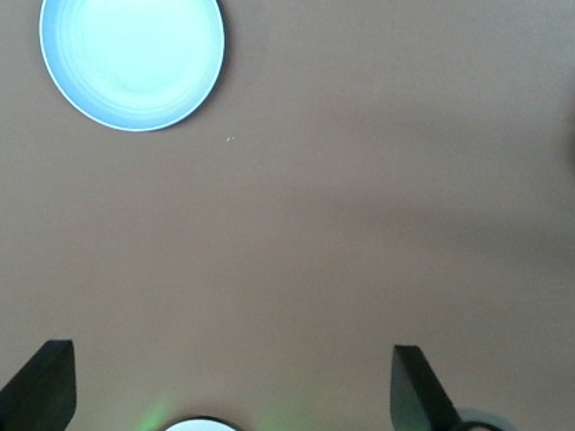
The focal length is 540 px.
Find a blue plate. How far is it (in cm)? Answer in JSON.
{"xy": [132, 22], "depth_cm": 58.1}
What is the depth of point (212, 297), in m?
0.674
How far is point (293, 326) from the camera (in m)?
0.679
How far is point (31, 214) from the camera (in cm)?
65.8
